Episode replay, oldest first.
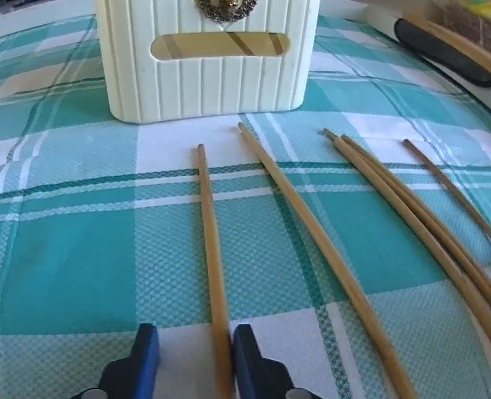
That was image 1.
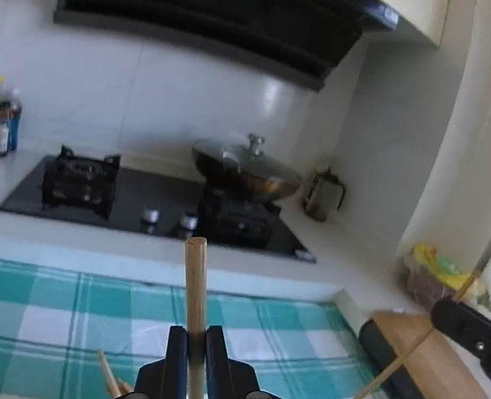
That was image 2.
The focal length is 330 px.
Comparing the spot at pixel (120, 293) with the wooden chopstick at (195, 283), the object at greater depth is the spot at pixel (120, 293).
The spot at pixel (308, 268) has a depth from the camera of 773 mm.
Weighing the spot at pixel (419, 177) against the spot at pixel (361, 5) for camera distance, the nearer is the spot at pixel (361, 5).
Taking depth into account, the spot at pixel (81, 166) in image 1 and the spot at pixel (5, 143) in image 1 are 89 mm apart.
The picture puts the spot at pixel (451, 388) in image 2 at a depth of 461 mm.
